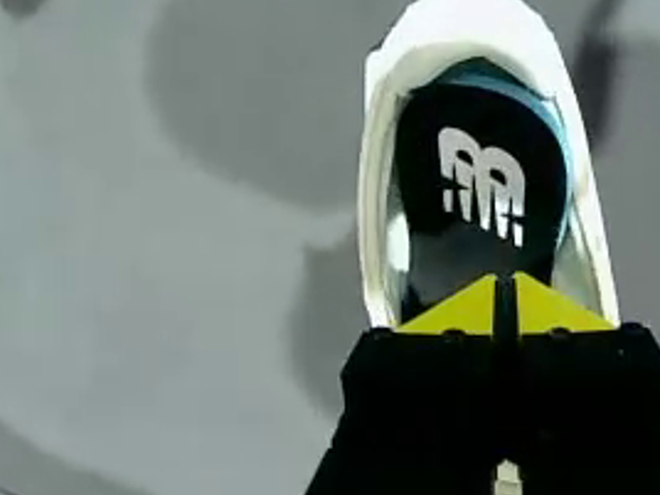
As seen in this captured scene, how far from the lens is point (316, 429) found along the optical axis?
0.293 metres

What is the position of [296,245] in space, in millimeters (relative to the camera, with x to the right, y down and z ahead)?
(-17, -1, 266)

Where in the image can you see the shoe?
(446, 30)

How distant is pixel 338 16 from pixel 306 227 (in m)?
0.105

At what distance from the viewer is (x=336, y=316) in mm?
272

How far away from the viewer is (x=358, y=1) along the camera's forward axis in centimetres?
23.1

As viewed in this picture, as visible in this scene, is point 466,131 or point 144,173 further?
point 144,173

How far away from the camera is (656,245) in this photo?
23.3cm

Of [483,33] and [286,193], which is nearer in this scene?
[483,33]

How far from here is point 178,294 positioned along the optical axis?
0.942 feet

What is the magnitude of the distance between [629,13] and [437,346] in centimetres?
21.7

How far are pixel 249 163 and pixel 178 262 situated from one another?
0.071m

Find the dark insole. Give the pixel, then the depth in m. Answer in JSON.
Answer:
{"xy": [483, 166], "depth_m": 0.153}

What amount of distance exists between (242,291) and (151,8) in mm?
155

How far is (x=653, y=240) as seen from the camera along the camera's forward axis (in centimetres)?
23.3

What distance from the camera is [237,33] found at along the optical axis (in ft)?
0.809

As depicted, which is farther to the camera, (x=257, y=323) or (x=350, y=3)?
(x=257, y=323)

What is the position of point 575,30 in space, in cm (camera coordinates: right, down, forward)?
(11.6, -10.3, 21.4)

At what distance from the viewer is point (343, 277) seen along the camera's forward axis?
26.6 cm
